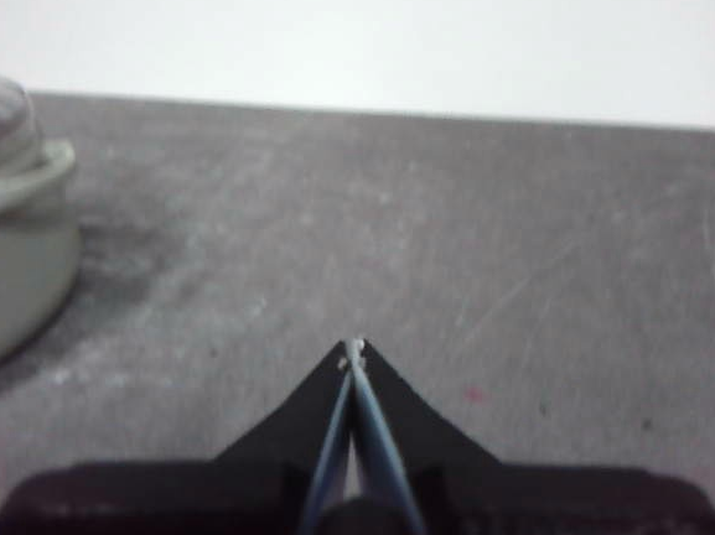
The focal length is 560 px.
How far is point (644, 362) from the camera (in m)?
0.339
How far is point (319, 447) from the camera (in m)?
0.083
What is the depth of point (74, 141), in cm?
67.6
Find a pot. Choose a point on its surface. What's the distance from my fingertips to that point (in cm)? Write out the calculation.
Where the fingertips would meet: pixel (352, 354), depth ~ 13.4 cm
Pot: pixel (14, 233), depth ~ 30.7 cm
Forward = object depth - fingertip depth = 30.7 - 13.4 = 17.3 cm
Right of the fingertips ~ -18.5 cm
Down from the fingertips ~ -3.3 cm
Distance = sqrt(forward**2 + right**2 + down**2) = sqrt(17.3**2 + (-18.5)**2 + (-3.3)**2) = 25.5 cm
